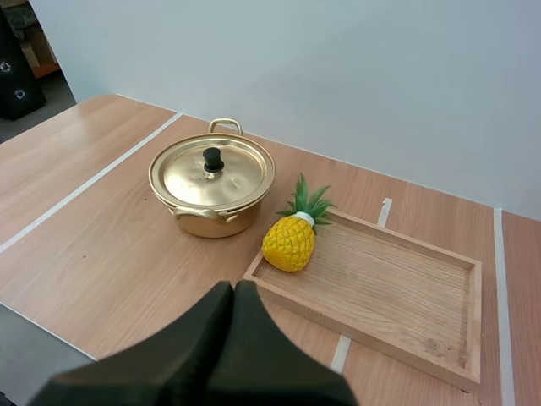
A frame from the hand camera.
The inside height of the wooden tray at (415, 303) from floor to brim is 0.016 metres.
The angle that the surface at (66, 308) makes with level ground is 0 degrees.
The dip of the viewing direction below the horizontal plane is 44 degrees.
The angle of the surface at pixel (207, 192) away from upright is 86 degrees.
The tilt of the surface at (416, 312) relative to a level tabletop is 0 degrees.
